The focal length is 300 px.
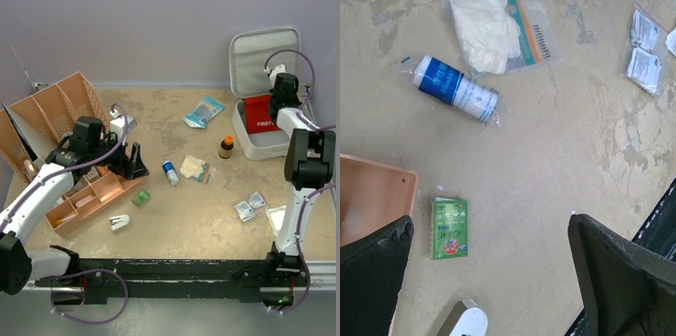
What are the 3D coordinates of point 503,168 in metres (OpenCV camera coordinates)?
(-0.005, 0.000, 0.335)

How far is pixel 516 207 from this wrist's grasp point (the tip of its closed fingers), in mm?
192

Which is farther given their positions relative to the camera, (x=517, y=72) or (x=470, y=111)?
(x=517, y=72)

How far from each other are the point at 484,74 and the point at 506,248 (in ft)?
0.63

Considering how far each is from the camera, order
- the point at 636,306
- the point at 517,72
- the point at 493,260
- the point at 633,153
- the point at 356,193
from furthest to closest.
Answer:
the point at 633,153, the point at 517,72, the point at 493,260, the point at 356,193, the point at 636,306

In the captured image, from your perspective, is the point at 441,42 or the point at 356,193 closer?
the point at 356,193

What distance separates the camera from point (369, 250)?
103 millimetres

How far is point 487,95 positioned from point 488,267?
0.18 metres

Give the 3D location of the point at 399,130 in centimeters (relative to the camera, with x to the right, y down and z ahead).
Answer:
(-10.5, -3.6, 29.3)

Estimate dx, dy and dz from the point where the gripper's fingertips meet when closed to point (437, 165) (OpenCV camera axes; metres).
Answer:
(-0.066, -0.029, 0.158)

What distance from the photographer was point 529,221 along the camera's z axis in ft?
1.13

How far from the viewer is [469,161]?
32.0cm

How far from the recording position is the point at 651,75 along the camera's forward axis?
0.42 meters

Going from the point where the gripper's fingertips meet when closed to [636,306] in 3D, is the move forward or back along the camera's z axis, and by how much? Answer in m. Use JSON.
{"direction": "back", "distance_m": 0.063}

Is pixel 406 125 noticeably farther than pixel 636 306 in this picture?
Yes

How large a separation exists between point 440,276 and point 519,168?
0.14 m

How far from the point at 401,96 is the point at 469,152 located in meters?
0.09

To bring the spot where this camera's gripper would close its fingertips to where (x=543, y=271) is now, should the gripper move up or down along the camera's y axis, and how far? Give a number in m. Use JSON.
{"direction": "down", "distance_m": 0.095}

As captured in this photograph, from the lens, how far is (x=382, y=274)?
0.11m

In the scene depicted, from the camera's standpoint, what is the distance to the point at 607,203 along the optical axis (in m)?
0.39

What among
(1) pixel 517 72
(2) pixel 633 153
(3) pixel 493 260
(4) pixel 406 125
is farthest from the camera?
(2) pixel 633 153

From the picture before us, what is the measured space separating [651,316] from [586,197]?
0.31m

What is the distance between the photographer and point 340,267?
0.09 metres

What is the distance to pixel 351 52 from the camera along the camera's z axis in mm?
280

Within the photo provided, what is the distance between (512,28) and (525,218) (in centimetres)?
21.7

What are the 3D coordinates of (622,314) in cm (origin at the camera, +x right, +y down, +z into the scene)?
(3.7, 4.7, 9.5)

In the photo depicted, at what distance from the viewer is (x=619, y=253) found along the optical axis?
0.10 meters
